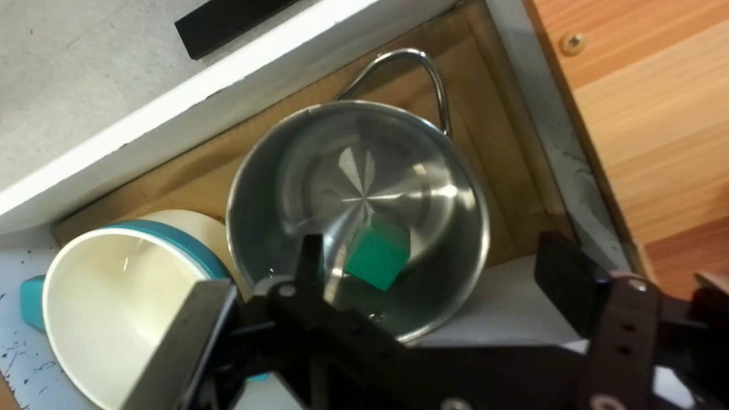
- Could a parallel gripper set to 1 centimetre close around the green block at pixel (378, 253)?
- no
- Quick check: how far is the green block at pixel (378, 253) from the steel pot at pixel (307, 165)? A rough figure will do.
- 7 centimetres
